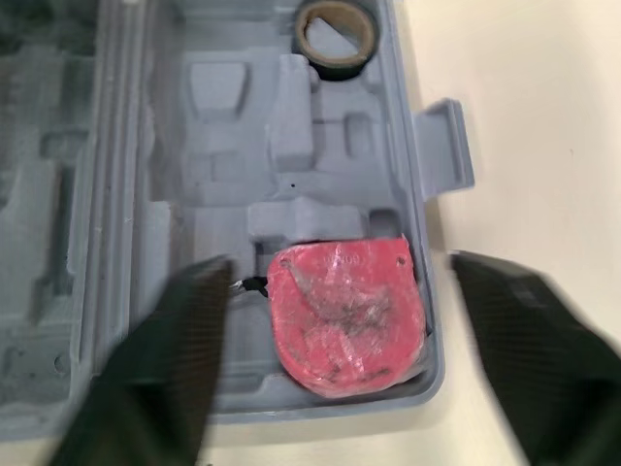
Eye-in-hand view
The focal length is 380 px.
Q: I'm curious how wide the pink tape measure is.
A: 0.058 metres
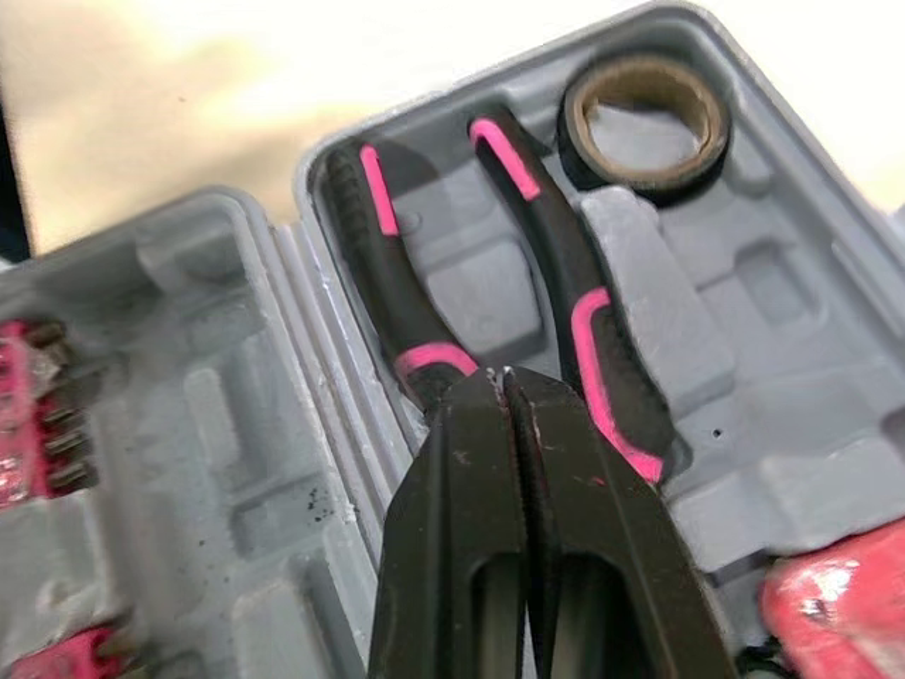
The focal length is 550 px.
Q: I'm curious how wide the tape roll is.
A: 0.042 metres
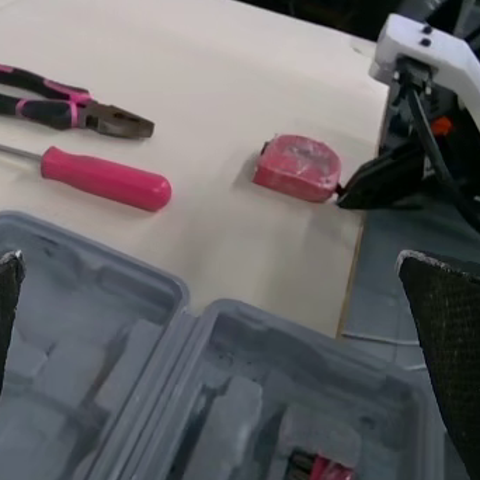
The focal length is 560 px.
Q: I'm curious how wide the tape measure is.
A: 0.060 metres
